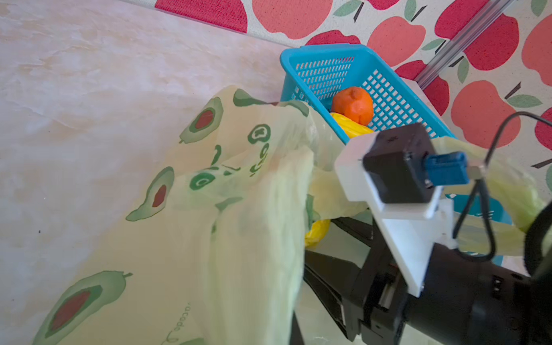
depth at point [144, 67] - 37.3 cm.
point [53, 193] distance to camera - 24.9 cm.
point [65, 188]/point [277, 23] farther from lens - Point [277, 23].
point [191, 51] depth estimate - 43.5 cm.
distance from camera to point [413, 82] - 83.6 cm.
